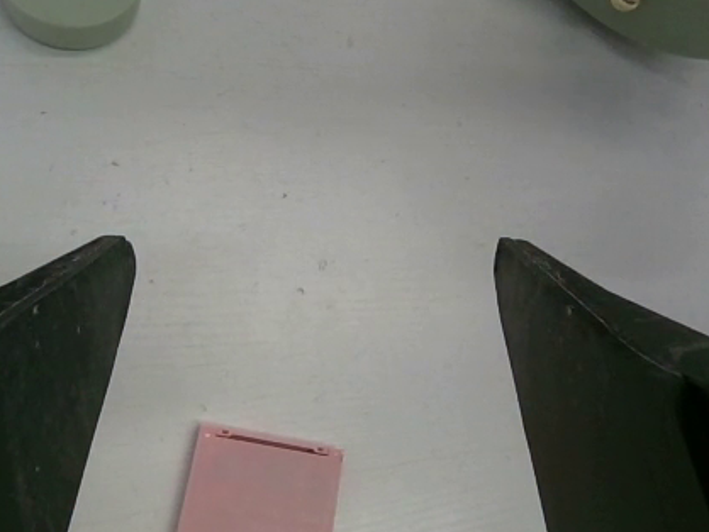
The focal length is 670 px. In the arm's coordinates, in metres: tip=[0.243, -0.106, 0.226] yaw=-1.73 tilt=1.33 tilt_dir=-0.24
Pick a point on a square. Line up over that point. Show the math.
Square: at (258, 493)
Where the gripper would land: (187, 379)
Offset right in the picture ~ 0.037 m
Offset up in the picture ~ -0.052 m
Picture right, in the arm's axes = (cos(yaw), sin(yaw)) = (cos(-1.73), sin(-1.73)) = (-0.159, -0.987)
Picture up, in the arm's axes = (-sin(yaw), cos(yaw)) = (0.987, -0.159)
Move = offset right * picture right + offset up * picture up = 0.037 * (-0.159, -0.987) + (-0.052) * (0.987, -0.159) = (-0.057, -0.028) m
Target = tip + move = (0.243, -0.106) + (-0.057, -0.028) = (0.186, -0.134) m
Length of the move = sqrt((-0.057)**2 + (-0.028)**2) = 0.064 m
Lined up before the move (within 0.02 m)? 0.064 >= 0.02, so no
